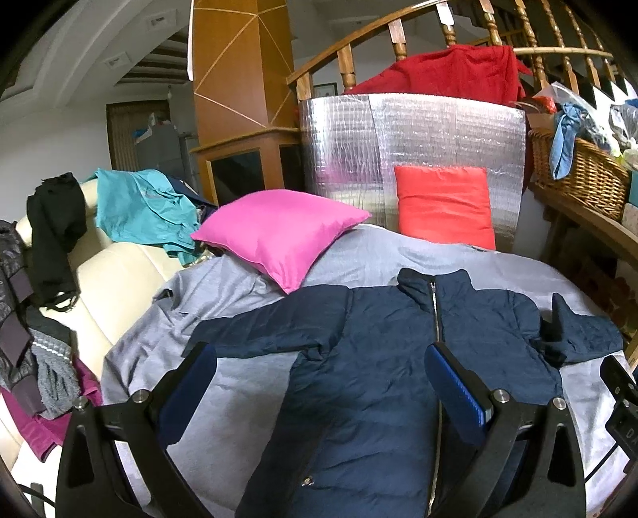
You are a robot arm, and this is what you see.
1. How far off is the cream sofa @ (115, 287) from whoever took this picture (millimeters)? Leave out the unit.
464
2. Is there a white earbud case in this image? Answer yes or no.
no
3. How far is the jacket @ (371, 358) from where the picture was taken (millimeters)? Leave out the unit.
386
